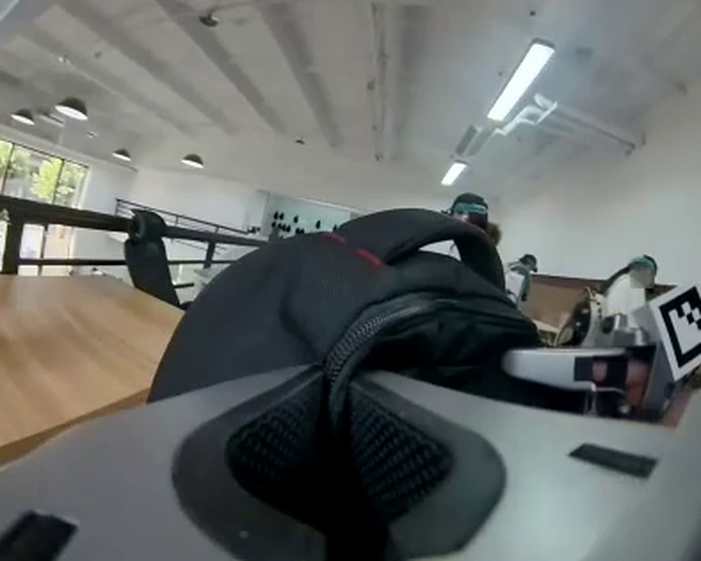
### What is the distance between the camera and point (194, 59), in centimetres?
318.4 cm

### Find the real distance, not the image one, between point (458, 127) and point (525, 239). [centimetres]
239.1 cm

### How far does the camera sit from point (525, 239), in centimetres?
454.0 cm

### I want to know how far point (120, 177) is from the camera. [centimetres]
555.6 cm

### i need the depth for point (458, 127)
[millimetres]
3787 mm

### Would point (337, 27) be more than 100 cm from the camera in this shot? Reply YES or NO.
YES

